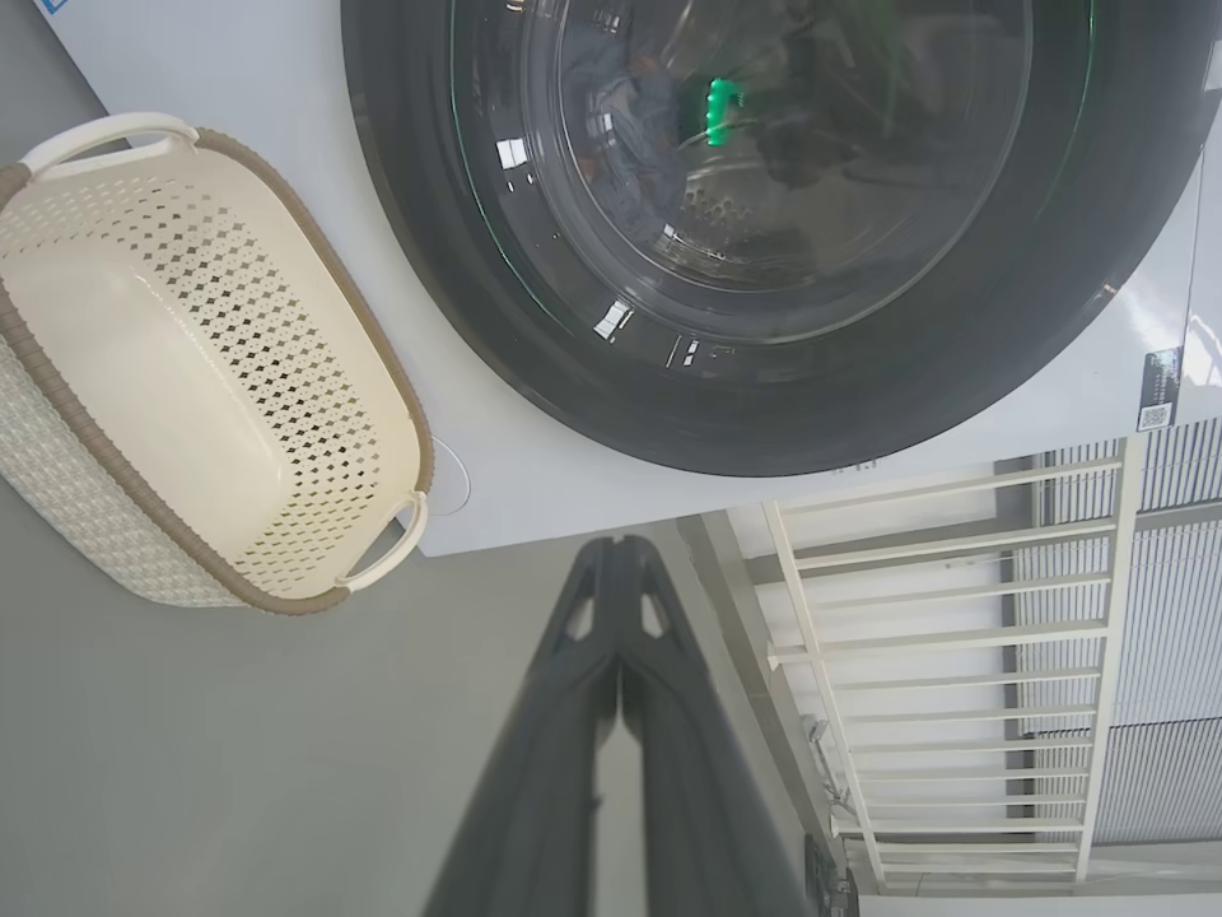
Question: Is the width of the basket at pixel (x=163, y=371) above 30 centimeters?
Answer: No

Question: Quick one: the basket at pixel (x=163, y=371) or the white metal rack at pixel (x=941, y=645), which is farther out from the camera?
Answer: white metal rack

